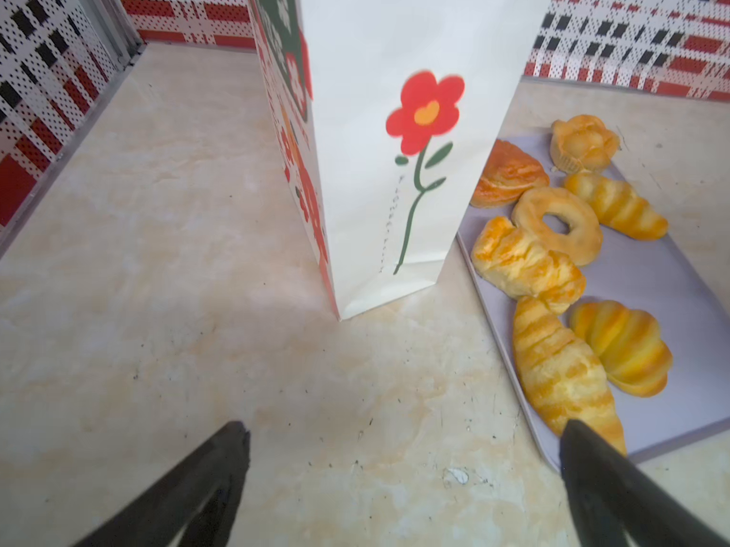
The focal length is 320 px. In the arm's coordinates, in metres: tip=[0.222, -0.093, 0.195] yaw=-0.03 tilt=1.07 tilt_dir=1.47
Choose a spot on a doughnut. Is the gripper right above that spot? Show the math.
Doughnut: pixel (544, 200)
Going straight down, the gripper lands at: (372, 475)
Gap right in the picture ≈ 0.191 m
Gap up in the picture ≈ 0.255 m
Picture right, in the arm's axes = (cos(yaw), sin(yaw)) = (cos(-0.03), sin(-0.03)) = (1.000, -0.030)
Picture up, in the arm's axes = (-sin(yaw), cos(yaw)) = (0.030, 1.000)
Move = gap right × picture right + gap up × picture up = 0.191 × (1.000, -0.030) + 0.255 × (0.030, 1.000) = (0.199, 0.249) m
New position = tip + move = (0.222, -0.093) + (0.199, 0.249) = (0.421, 0.156) m
Distance to move = √(0.199² + 0.249²) = 0.319 m
Lined up (within 0.02 m)? 0.319 ≥ 0.02, so no
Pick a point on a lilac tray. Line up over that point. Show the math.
Lilac tray: pixel (721, 391)
Going straight down, the gripper lands at: (372, 475)
Gap right in the picture ≈ 0.339 m
Gap up in the picture ≈ 0.062 m
Picture right, in the arm's axes = (cos(yaw), sin(yaw)) = (cos(-0.03), sin(-0.03)) = (1.000, -0.030)
Picture up, in the arm's axes = (-sin(yaw), cos(yaw)) = (0.030, 1.000)
Move = gap right × picture right + gap up × picture up = 0.339 × (1.000, -0.030) + 0.062 × (0.030, 1.000) = (0.341, 0.052) m
New position = tip + move = (0.222, -0.093) + (0.341, 0.052) = (0.563, -0.041) m
Distance to move = √(0.341² + 0.052²) = 0.345 m
Lined up to begin with (within 0.02 m)? 0.345 ≥ 0.02, so no
